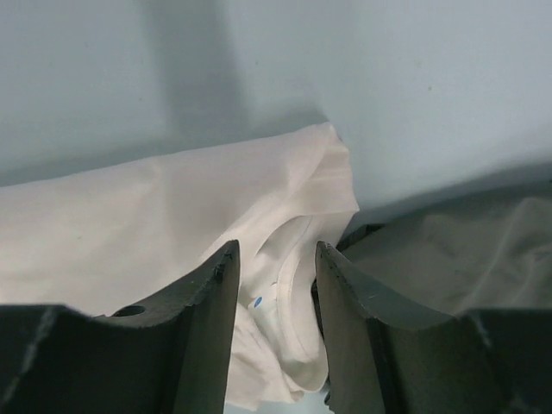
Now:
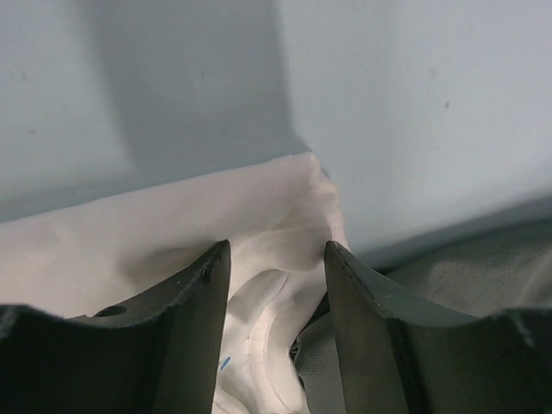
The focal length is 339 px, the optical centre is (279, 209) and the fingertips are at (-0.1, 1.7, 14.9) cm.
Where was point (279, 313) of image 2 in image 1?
[302, 256]
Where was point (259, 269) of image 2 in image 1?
[287, 218]
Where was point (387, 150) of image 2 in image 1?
[386, 121]
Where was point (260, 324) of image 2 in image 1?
[286, 267]
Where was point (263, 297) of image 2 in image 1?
[290, 240]
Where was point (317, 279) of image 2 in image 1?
[336, 221]
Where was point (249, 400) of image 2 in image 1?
[274, 346]
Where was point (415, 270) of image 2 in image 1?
[410, 221]
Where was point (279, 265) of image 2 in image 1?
[304, 211]
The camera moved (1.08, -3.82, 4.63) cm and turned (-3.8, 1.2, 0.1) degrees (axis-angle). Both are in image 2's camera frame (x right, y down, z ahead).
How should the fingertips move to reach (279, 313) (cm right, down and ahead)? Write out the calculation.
Same point in image 1: (302, 256)
Lens distortion: small
With the camera's turn undone = (302, 256) rotated by (3.8, -1.2, -0.1) degrees = (295, 233)
Shift in y = 233 - 313 = -80 px
Pixels from centre = 233 - 209 = 24 px
Depth = (focal length * move down - pixels from centre * move ahead) / shift = (339 * (-3.82) - 24 * 4.63) / (-80) = (-1294.98 - 111.12) / (-80) = -1406.1 / (-80) = 17.6 cm
Right of the camera = (x - centre x) * depth / focal length = (279 - 279) * 17.6 / 339 = 0.0 cm
Down from the camera = (y - centre y) * depth / focal length = (313 - 209) * 17.6 / 339 = 5.4 cm
Offset = (right, down, depth) - fingertips = (0.0, 5.4, 17.6) - (-0.1, 1.7, 14.9) = (0.1, 3.7, 2.7) cm
Between the fingers? no
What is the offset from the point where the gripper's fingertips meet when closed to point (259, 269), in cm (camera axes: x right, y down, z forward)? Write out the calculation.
Same point in image 1: (287, 218)
Lens distortion: small
With the camera's turn undone = (287, 218) rotated by (3.8, -1.2, -0.1) degrees = (280, 195)
Shift in y = 195 - 269 = -74 px
Pixels from centre = 195 - 209 = -14 px
Depth = (focal length * move down - pixels from centre * move ahead) / shift = (339 * (-3.82) - (-14) * 4.63) / (-74) = (-1294.98 - (-64.82)) / (-74) = -1230.16 / (-74) = 16.6 cm
Right of the camera = (x - centre x) * depth / focal length = (259 - 279) * 16.6 / 339 = -1.0 cm
Down from the camera = (y - centre y) * depth / focal length = (269 - 209) * 16.6 / 339 = 2.9 cm
Offset = (right, down, depth) - fingertips = (-1.0, 2.9, 16.6) - (-0.1, 1.7, 14.9) = (-0.9, 1.2, 1.7) cm
Between the fingers? no
